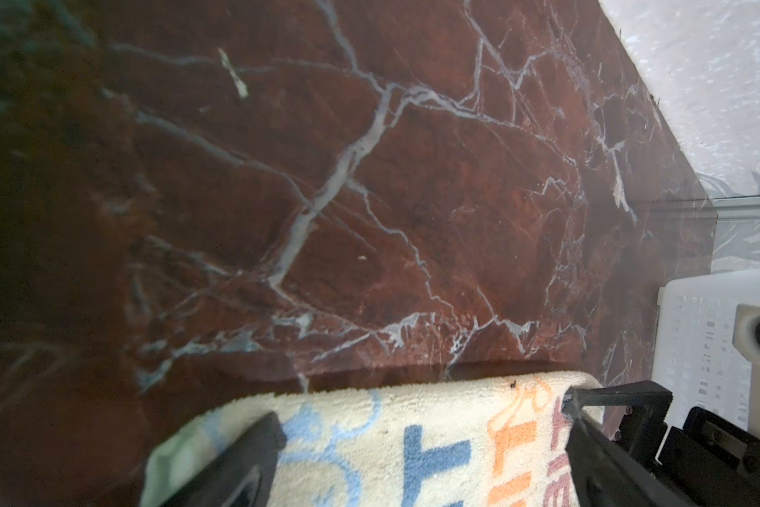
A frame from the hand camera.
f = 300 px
Lining the jaws up with the lettered towel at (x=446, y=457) requires a translation of 13 mm right and 49 mm down.
Along the tool axis, the lettered towel sits beyond the tool tip by 26 mm.
